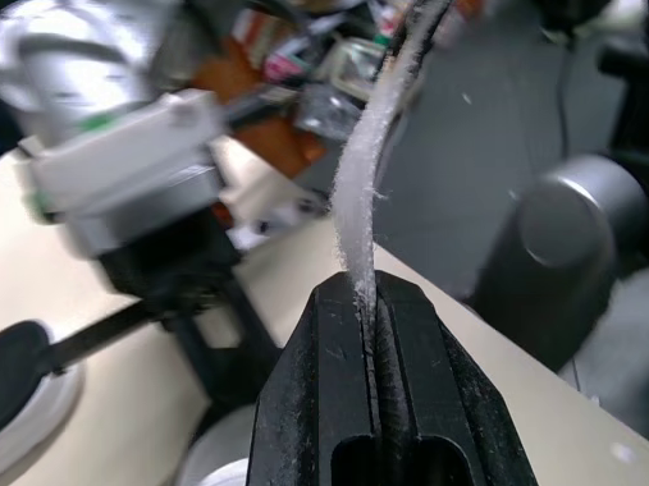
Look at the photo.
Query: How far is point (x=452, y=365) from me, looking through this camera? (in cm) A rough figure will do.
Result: 7 centimeters
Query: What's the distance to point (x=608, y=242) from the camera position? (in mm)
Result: 339 millimeters
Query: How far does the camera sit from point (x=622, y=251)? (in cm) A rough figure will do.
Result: 35 centimeters
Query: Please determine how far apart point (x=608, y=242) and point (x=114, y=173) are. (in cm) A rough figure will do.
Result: 32 centimeters
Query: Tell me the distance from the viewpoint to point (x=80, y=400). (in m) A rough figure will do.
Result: 0.27 meters
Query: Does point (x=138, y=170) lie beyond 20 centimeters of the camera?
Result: No
